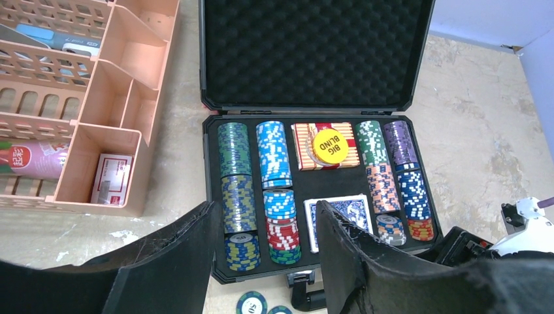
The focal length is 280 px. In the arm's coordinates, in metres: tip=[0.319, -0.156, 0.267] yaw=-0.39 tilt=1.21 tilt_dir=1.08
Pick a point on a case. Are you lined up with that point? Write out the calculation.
Case: at (208, 157)
Spot straight below the gripper: (228, 239)
Offset right in the picture ≈ -0.031 m
Offset up in the picture ≈ 0.097 m
Picture right, in the arm's axes = (cos(yaw), sin(yaw)) = (cos(-0.39), sin(-0.39)) = (0.925, -0.380)
Picture up, in the arm's axes = (-sin(yaw), cos(yaw)) = (0.380, 0.925)
Move = offset right × picture right + offset up × picture up = -0.031 × (0.925, -0.380) + 0.097 × (0.380, 0.925) = (0.008, 0.102) m
Target = tip + move = (0.319, -0.156) + (0.008, 0.102) = (0.327, -0.054) m
Distance to move = √(0.008² + 0.102²) = 0.102 m
Lined up (within 0.02 m)? 0.102 ≥ 0.02, so no
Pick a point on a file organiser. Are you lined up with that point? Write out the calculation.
File organiser: at (98, 98)
Spot straight below the gripper: (228, 239)
Offset right in the picture ≈ -0.163 m
Offset up in the picture ≈ 0.152 m
Picture right, in the arm's axes = (cos(yaw), sin(yaw)) = (cos(-0.39), sin(-0.39)) = (0.925, -0.380)
Picture up, in the arm's axes = (-sin(yaw), cos(yaw)) = (0.380, 0.925)
Move = offset right × picture right + offset up × picture up = -0.163 × (0.925, -0.380) + 0.152 × (0.380, 0.925) = (-0.093, 0.203) m
Target = tip + move = (0.319, -0.156) + (-0.093, 0.203) = (0.226, 0.047) m
Distance to move = √((-0.093)² + 0.203²) = 0.223 m
Lined up (within 0.02 m)? 0.223 ≥ 0.02, so no
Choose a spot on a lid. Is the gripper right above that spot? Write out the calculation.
Lid: at (314, 52)
Spot straight below the gripper: (228, 239)
Offset right in the picture ≈ 0.099 m
Offset up in the picture ≈ 0.256 m
Picture right, in the arm's axes = (cos(yaw), sin(yaw)) = (cos(-0.39), sin(-0.39)) = (0.925, -0.380)
Picture up, in the arm's axes = (-sin(yaw), cos(yaw)) = (0.380, 0.925)
Move = offset right × picture right + offset up × picture up = 0.099 × (0.925, -0.380) + 0.256 × (0.380, 0.925) = (0.189, 0.199) m
Target = tip + move = (0.319, -0.156) + (0.189, 0.199) = (0.508, 0.043) m
Distance to move = √(0.189² + 0.199²) = 0.274 m
Lined up (within 0.02 m)? 0.274 ≥ 0.02, so no
